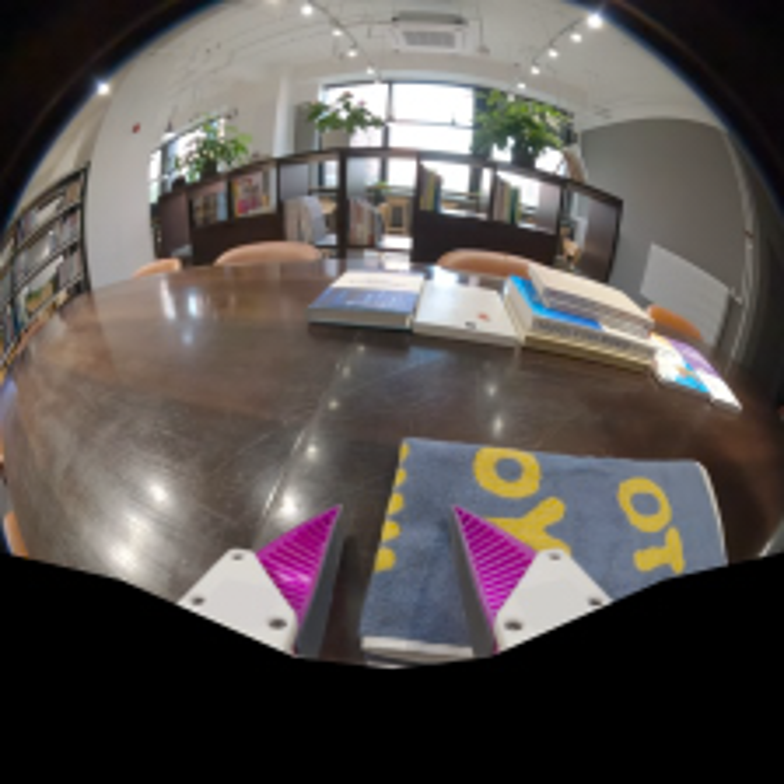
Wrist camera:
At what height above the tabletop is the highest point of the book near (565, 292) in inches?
3.4

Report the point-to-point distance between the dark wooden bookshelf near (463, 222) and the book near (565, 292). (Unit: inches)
44.6

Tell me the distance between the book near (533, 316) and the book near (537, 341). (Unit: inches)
1.4

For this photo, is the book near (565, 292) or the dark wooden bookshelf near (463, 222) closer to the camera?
book

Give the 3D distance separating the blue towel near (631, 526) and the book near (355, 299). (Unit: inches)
17.3

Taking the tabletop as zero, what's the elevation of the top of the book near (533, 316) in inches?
2.1

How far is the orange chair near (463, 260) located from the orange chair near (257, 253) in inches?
24.6

